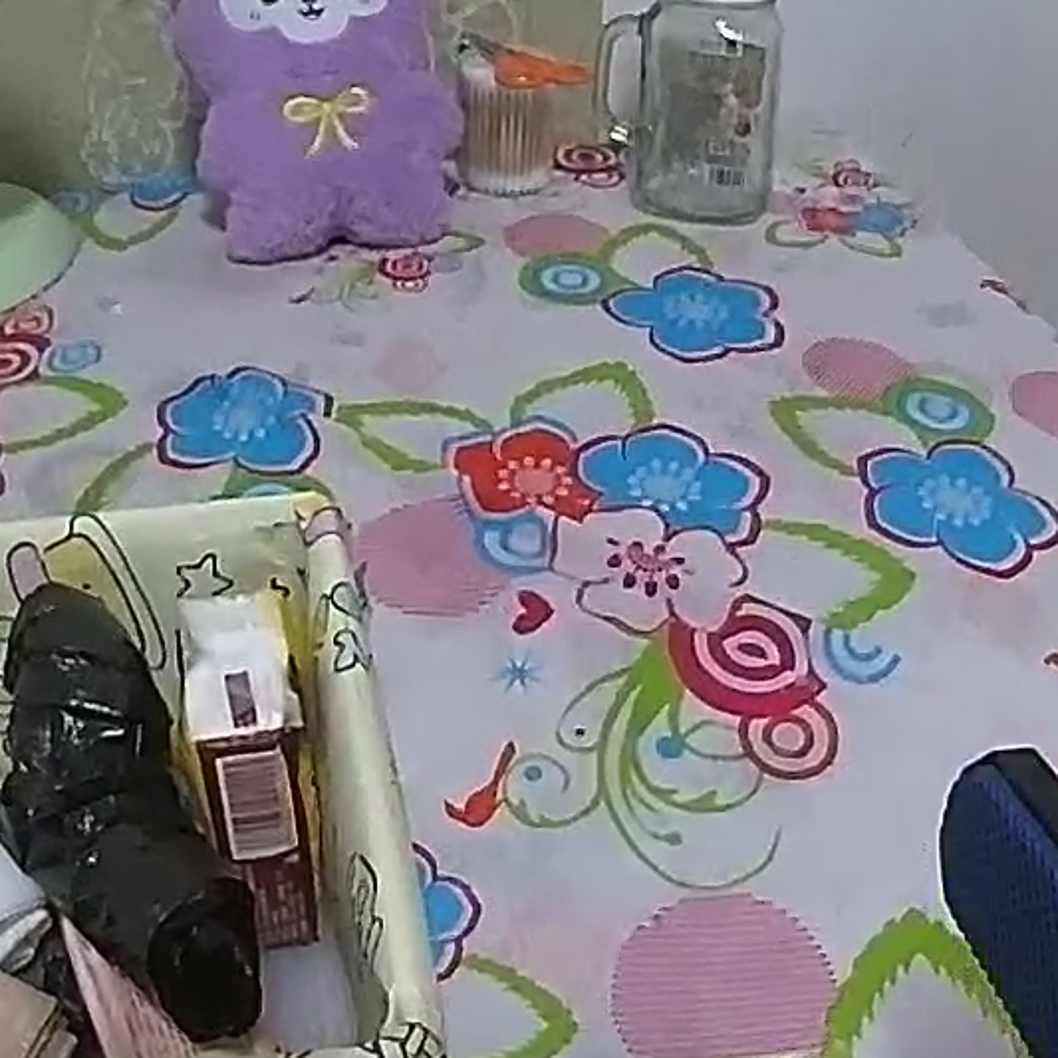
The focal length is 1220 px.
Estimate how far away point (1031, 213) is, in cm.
85.4
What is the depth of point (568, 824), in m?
0.32
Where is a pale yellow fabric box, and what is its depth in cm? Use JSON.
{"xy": [22, 914], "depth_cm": 22.5}
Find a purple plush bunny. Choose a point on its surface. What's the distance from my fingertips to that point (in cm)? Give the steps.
Where the fingertips would meet: at (424, 708), depth ≈ 13.1 cm
Purple plush bunny: at (302, 88), depth ≈ 60.8 cm
Forward = object depth − fingertip depth = 60.8 − 13.1 = 47.7 cm
Right of the fingertips ≈ -6.3 cm
Down from the fingertips ≈ -18.9 cm
Straight-line distance = √(forward² + right² + down²) = √(47.7² + (-6.3)² + (-18.9)²) = 51.7 cm
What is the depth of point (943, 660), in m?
0.36
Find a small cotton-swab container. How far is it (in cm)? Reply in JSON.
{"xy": [513, 128], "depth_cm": 67.8}
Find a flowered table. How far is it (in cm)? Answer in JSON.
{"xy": [610, 592], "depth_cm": 40.3}
